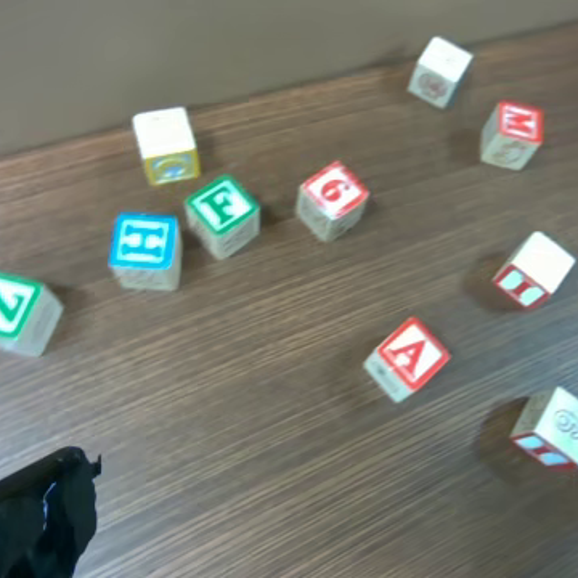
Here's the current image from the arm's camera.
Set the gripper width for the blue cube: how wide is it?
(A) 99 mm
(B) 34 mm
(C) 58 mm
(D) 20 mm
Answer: (B)
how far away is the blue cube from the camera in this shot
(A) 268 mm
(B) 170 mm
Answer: (A)
